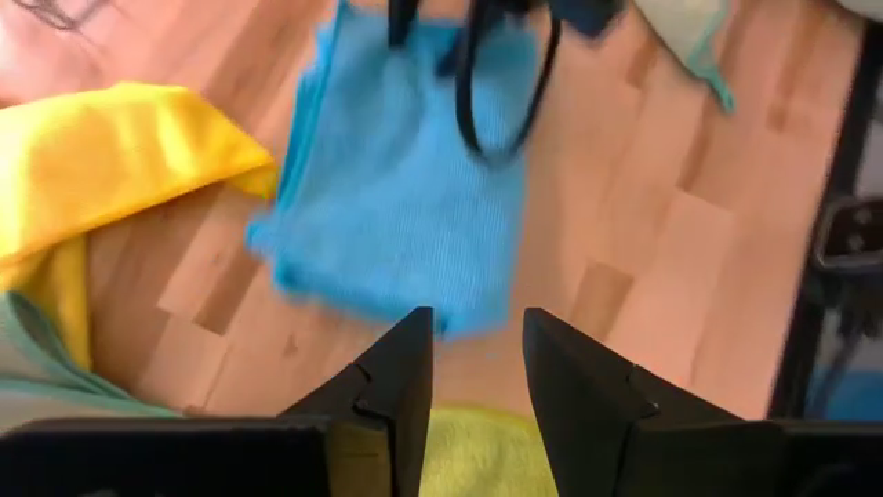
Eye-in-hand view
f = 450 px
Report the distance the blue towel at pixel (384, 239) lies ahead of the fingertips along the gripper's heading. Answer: 15 cm
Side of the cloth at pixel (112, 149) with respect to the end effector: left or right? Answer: left
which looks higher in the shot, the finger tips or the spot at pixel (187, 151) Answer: the spot at pixel (187, 151)
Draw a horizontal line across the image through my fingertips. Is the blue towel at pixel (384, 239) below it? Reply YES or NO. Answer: NO
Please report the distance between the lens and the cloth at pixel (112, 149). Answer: 24 cm
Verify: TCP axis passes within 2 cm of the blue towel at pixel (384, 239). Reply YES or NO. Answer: NO
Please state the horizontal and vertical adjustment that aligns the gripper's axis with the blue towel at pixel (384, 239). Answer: left by 5 cm; down by 3 cm
